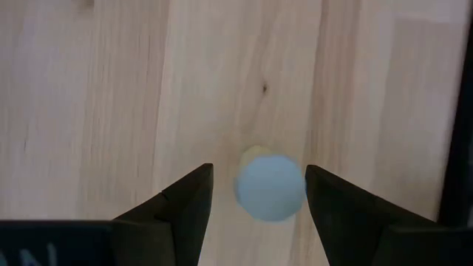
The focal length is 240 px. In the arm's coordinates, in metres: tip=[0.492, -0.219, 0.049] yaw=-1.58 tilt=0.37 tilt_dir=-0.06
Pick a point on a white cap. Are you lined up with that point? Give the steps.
White cap: pixel (270, 187)
Going straight down, the gripper lands at: (260, 177)
Error right in the image ≈ 0.002 m
Error up in the image ≈ -0.002 m
Image right, in the arm's axes = (cos(yaw), sin(yaw)) = (cos(-1.58), sin(-1.58)) = (-0.009, -1.000)
Image up, in the arm's axes = (-sin(yaw), cos(yaw)) = (1.000, -0.009)
Move = error right × image right + error up × image up = 0.002 × (-0.009, -1.000) + (-0.002) × (1.000, -0.009) = (-0.002, -0.002) m
Goal = tip + move = (0.492, -0.219) + (-0.002, -0.002) = (0.490, -0.221) m
Distance to move = √((-0.002)² + (-0.002)²) = 0.003 m
Lined up (within 0.02 m)? 0.003 < 0.02, so yes
